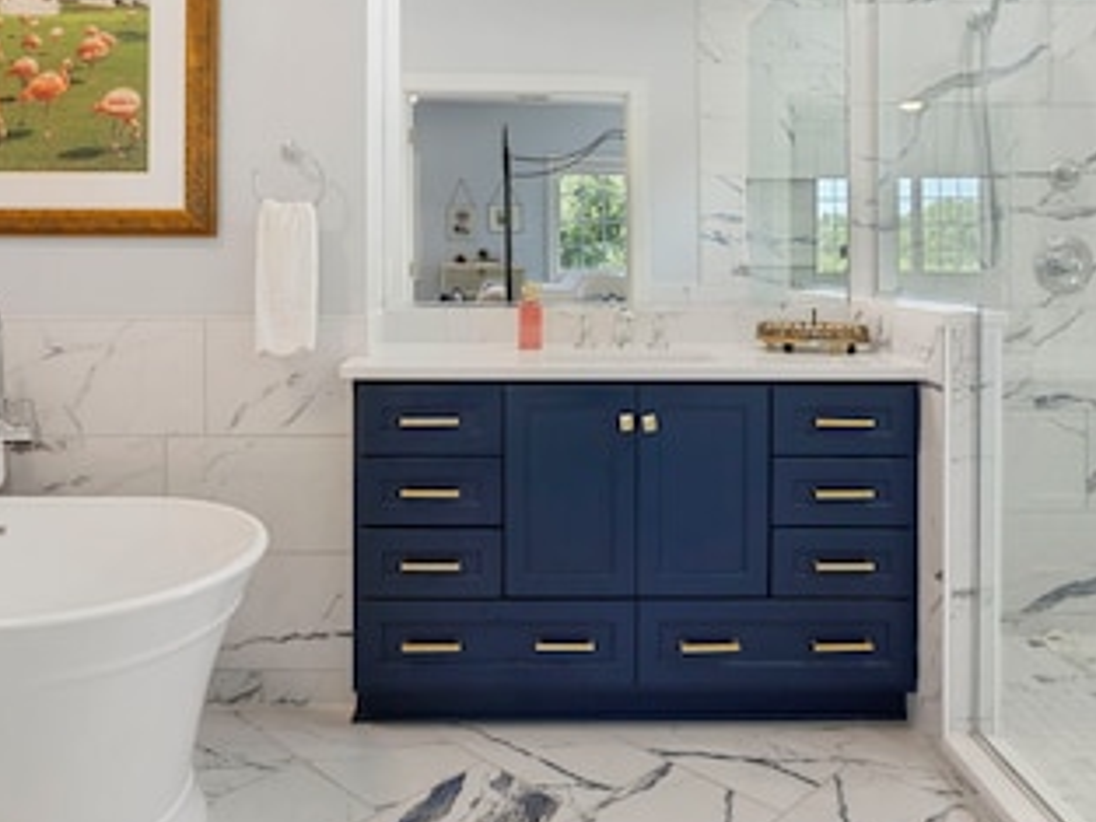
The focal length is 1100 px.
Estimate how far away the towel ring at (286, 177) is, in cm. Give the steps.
Edges: (250, 175), (328, 175)
Physical size ≈ 19.9 cm
Size in pixels = 328 − 250 = 78 px
Depth = focal length × physical size ÷ size in pixels = 1100 × 19.9 ÷ 78 = 280.6 cm
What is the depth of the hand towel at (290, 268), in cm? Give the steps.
Edges: (286, 200), (285, 357)
Physical size ≈ 38.4 cm
Size in pixels = √((286 − 285)² + (357 − 200)²) = 157 px
Depth = focal length × physical size ÷ size in pixels = 1100 × 38.4 ÷ 157 = 269.0 cm
